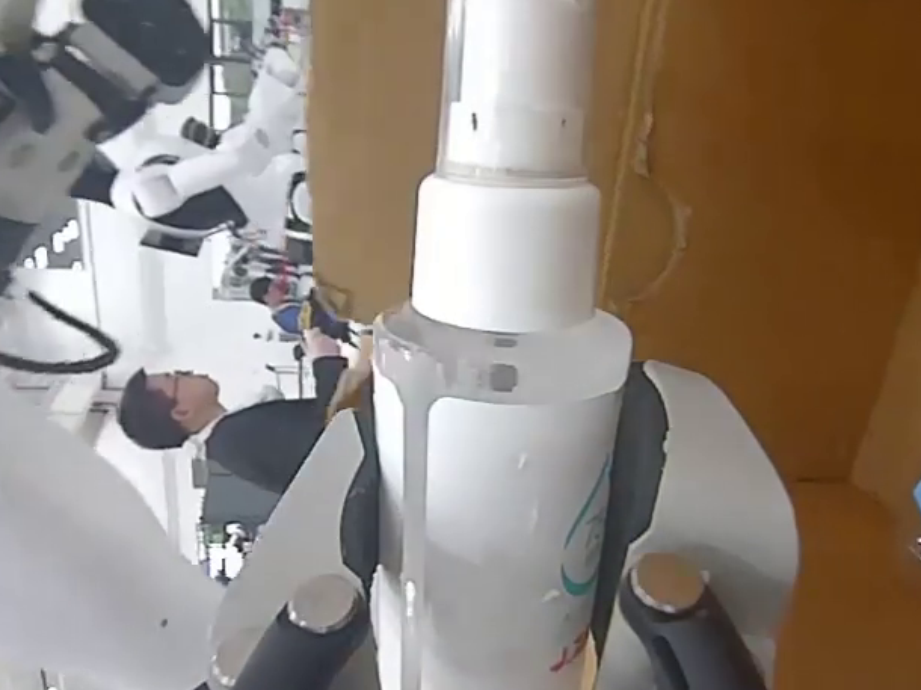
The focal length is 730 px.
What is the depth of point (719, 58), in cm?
25.9
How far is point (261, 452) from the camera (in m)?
1.591
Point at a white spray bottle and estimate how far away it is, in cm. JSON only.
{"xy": [500, 370], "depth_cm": 9.8}
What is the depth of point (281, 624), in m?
0.085
